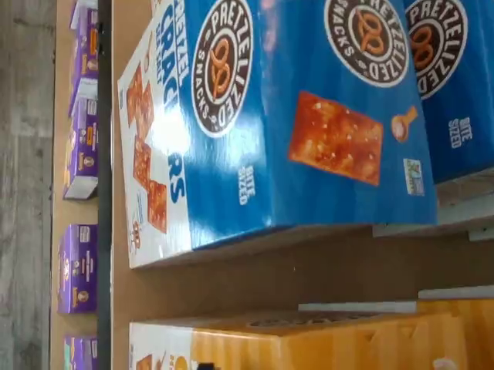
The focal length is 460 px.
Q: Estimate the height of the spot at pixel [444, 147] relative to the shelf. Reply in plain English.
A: The spot at pixel [444, 147] is 7.3in above the shelf.
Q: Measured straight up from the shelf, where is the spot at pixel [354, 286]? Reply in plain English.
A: Measured up from the shelf, the spot at pixel [354, 286] is at 0.0in.
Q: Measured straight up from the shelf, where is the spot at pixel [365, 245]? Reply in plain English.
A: Relative to the shelf, the height of the spot at pixel [365, 245] is 0.0in.
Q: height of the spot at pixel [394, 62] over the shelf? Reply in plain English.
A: The spot at pixel [394, 62] is 8.6in above the shelf.
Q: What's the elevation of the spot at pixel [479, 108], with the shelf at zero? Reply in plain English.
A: Measured up from the shelf, the spot at pixel [479, 108] is at 8.1in.
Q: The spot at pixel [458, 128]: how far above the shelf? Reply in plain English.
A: Relative to the shelf, the height of the spot at pixel [458, 128] is 7.6in.
